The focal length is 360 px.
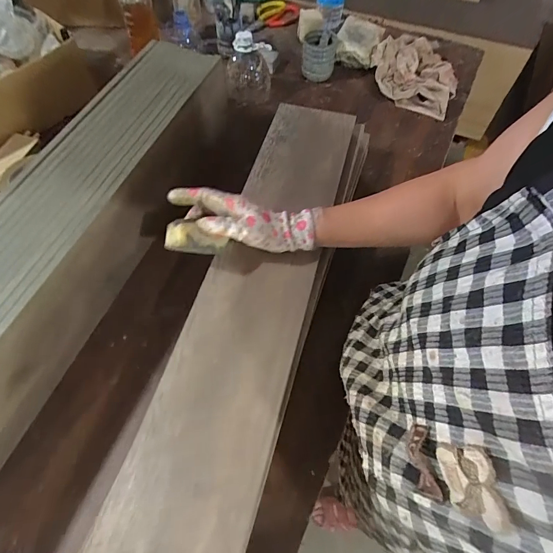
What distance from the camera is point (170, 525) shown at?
0.338 metres

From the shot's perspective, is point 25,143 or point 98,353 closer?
point 98,353

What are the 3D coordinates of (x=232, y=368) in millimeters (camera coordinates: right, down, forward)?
(-51, 105, 414)

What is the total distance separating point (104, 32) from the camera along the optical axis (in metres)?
0.811

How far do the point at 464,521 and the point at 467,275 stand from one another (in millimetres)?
153

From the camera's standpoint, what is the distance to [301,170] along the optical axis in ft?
1.846

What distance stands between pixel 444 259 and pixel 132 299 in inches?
17.46

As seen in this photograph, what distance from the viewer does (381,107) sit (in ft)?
2.441

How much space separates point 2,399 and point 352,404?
39.1 cm

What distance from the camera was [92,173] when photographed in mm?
495

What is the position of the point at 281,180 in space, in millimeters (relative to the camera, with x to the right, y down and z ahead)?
(8, -146, 550)

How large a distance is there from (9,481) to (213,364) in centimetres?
28.5

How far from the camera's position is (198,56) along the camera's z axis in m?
0.610

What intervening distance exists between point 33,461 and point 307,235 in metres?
0.432

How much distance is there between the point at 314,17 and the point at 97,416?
34.93 inches

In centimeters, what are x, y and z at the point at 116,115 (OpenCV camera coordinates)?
(-23.8, -23.9, 53.9)

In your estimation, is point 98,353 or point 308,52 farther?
point 308,52

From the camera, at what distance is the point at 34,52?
68.9 centimetres

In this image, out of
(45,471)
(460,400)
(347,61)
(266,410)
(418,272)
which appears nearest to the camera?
(460,400)

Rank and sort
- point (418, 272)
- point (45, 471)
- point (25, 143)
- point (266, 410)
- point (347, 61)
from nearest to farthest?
point (418, 272)
point (266, 410)
point (45, 471)
point (25, 143)
point (347, 61)

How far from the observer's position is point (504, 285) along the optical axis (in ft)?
0.716

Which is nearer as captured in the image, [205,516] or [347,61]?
[205,516]

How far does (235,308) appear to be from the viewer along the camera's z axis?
1.474ft
